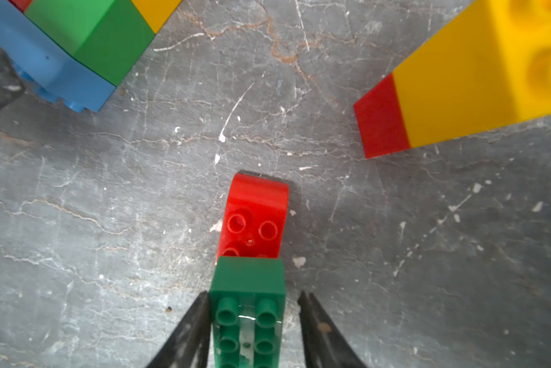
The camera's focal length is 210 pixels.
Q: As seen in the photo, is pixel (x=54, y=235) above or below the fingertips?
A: above
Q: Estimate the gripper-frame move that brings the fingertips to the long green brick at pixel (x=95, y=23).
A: 3.1 inches left; 4.1 inches up; 2.2 inches forward
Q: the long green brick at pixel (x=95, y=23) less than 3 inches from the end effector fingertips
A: no
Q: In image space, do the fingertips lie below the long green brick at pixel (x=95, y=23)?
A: yes
